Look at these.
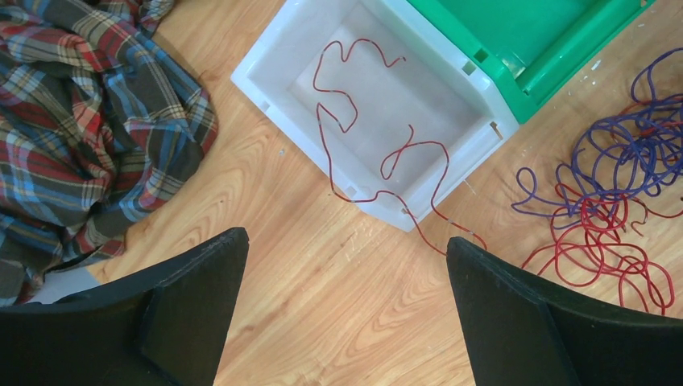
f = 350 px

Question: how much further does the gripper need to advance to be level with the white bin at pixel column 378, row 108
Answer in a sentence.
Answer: The forward distance from the fingertips along the gripper's axis to the white bin at pixel column 378, row 108 is 178mm.

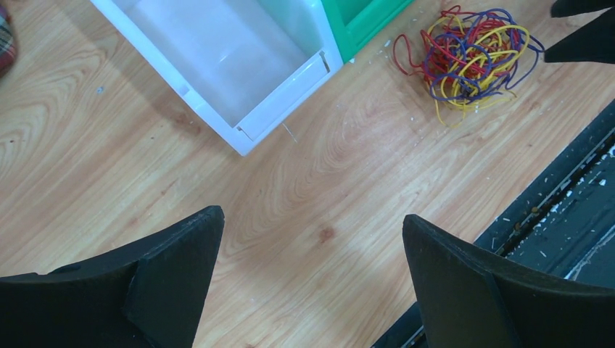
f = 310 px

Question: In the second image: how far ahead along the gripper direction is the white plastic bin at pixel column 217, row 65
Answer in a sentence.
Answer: The along-axis distance from the fingertips to the white plastic bin at pixel column 217, row 65 works out to 183mm.

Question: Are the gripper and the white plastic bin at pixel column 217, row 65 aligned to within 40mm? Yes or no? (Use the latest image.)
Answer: no

